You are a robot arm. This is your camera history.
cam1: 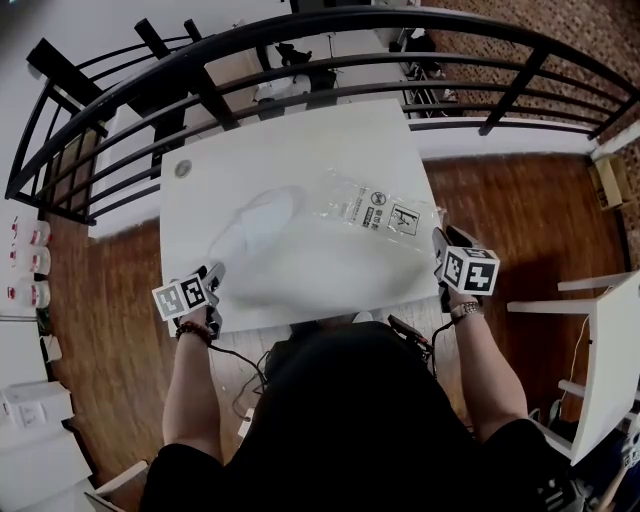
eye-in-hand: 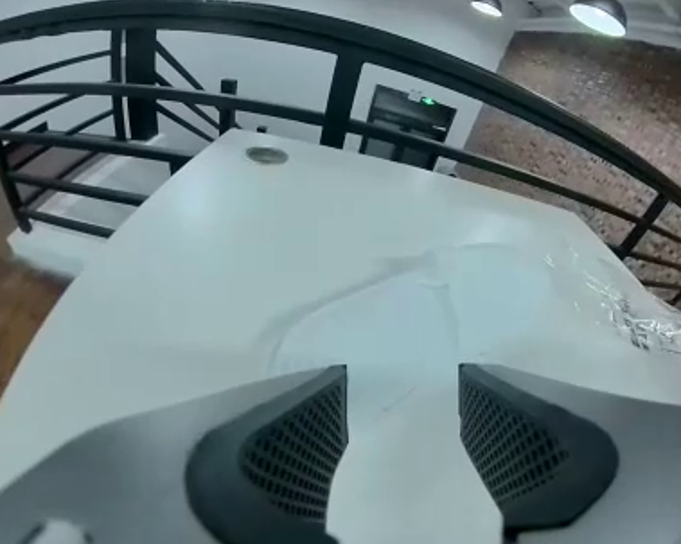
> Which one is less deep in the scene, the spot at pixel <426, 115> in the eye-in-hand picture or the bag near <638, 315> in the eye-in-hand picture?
That would be the bag near <638, 315> in the eye-in-hand picture.
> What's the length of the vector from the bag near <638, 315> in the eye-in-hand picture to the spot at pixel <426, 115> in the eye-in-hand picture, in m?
Close to 6.5 m.
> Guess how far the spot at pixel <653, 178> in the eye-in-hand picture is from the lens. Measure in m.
Maybe 0.6 m.
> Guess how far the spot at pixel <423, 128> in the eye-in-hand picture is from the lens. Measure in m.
5.6 m or so.
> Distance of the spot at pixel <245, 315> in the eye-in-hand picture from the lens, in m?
Looks like 0.2 m.
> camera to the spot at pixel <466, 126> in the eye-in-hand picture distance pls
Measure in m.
The spot at pixel <466, 126> in the eye-in-hand picture sits about 5.5 m away.
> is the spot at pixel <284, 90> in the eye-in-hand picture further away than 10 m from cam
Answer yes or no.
No.
